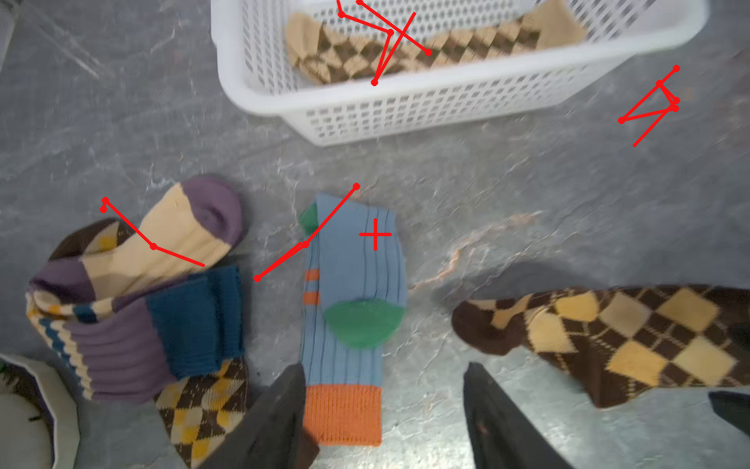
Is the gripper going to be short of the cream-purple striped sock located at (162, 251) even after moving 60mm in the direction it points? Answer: Yes
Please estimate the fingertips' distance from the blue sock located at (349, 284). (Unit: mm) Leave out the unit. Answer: 139
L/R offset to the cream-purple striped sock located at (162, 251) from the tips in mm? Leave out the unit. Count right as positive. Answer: -191
